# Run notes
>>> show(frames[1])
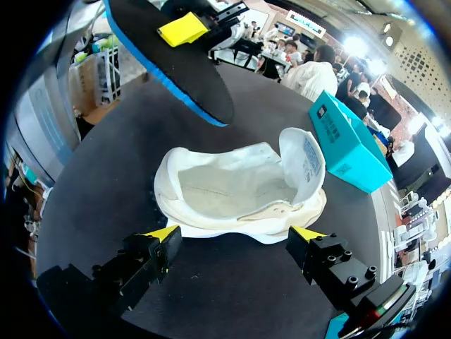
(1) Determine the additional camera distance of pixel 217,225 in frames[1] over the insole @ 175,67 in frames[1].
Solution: 7.3 cm
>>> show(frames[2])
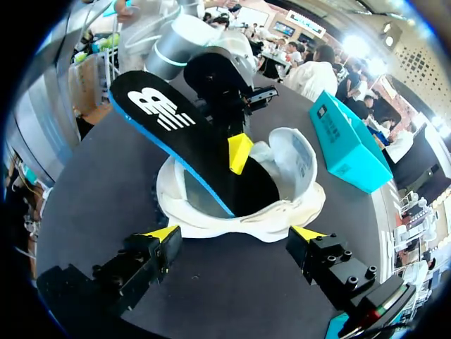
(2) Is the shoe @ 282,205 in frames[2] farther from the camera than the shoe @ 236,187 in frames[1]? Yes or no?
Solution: no
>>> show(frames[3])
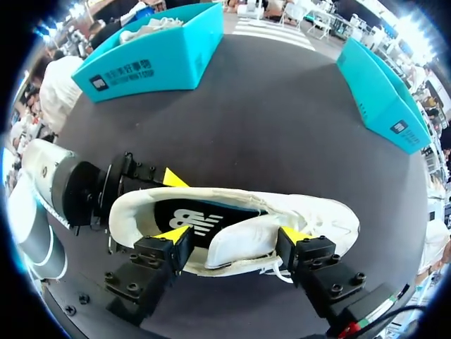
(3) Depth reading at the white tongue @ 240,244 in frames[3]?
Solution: 10.2 cm
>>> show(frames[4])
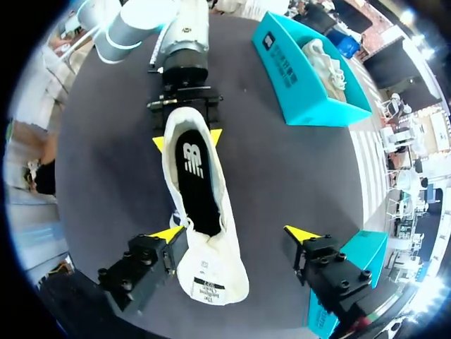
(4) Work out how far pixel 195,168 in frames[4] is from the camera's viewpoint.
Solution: 23.5 cm
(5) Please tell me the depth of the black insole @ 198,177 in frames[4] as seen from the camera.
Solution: 23.5 cm
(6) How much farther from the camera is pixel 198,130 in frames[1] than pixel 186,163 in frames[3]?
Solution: 9.6 cm
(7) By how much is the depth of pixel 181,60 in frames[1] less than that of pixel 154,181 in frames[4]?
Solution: 17.4 cm
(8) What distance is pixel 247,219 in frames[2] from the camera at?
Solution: 13.5 cm
